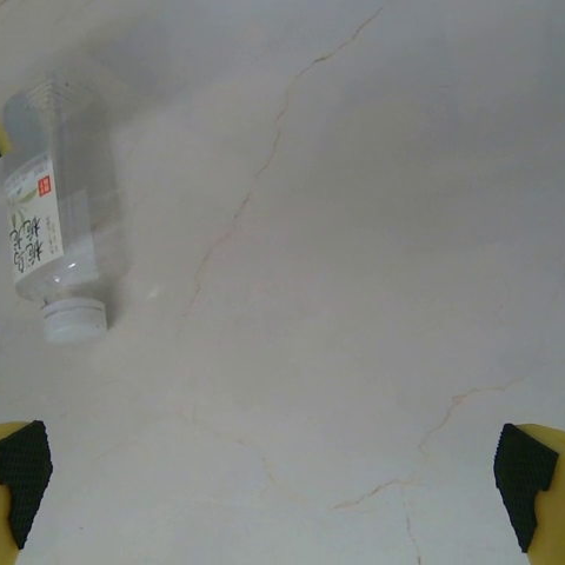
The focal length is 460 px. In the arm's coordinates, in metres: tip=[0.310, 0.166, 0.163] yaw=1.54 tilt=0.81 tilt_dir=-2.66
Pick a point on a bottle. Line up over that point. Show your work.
Bottle: at (52, 218)
Where the gripper would land: (413, 411)
Offset right in the picture ≈ -0.212 m
Offset up in the picture ≈ 0.116 m
Picture right, in the arm's axes = (cos(yaw), sin(yaw)) = (cos(1.54), sin(1.54)) = (0.031, 1.000)
Picture up, in the arm's axes = (-sin(yaw), cos(yaw)) = (-1.000, 0.031)
Move = offset right × picture right + offset up × picture up = -0.212 × (0.031, 1.000) + 0.116 × (-1.000, 0.031) = (-0.123, -0.208) m
New position = tip + move = (0.310, 0.166) + (-0.123, -0.208) = (0.187, -0.042) m
Distance to move = √((-0.123)² + (-0.208)²) = 0.242 m
Lined up before moving (within 0.02 m)? 0.242 ≥ 0.02, so no
